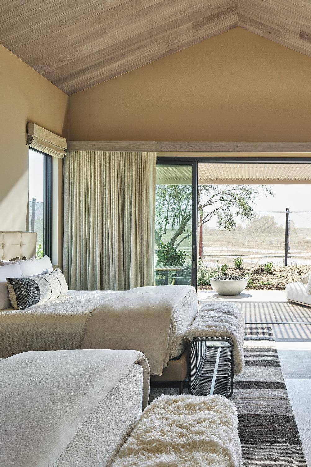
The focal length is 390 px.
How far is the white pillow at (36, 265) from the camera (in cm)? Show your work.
Edge pixels: (20, 269), (51, 263)
Actual span ~ 28.3 cm
Apparent span = sqrt((51 - 20)**2 + (269 - 263)**2) = 32 px
Distance = focal length * actual span / apparent span = 390 * 28.3 / 32 = 344.9 cm
